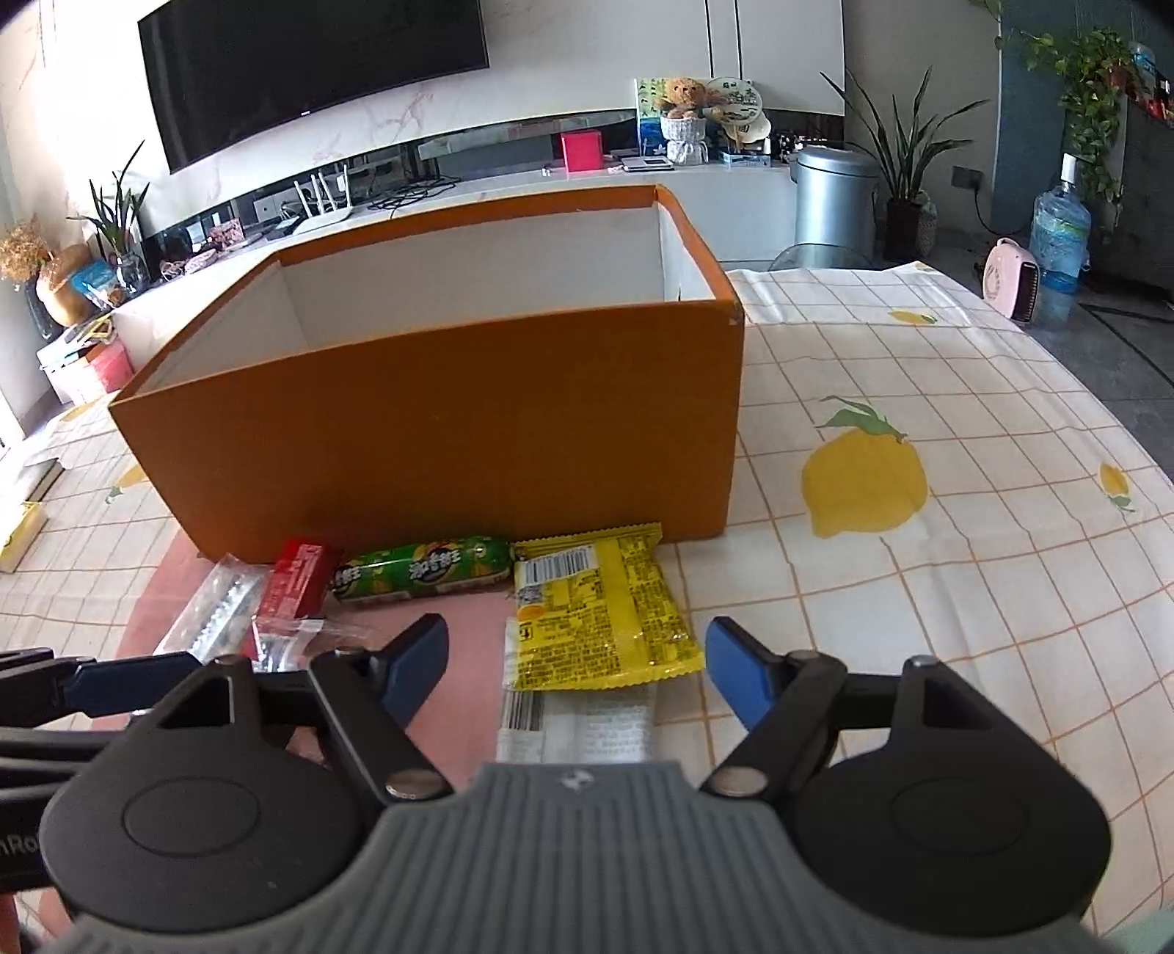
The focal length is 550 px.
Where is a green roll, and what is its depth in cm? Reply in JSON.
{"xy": [423, 569], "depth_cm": 23.2}
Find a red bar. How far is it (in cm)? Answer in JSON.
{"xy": [294, 580], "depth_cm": 21.7}
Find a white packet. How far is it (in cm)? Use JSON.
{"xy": [580, 723], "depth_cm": 18.2}
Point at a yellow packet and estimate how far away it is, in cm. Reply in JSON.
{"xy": [595, 610], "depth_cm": 20.4}
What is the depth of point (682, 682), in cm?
20.2
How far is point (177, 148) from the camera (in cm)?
123.0
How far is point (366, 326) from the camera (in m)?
0.393
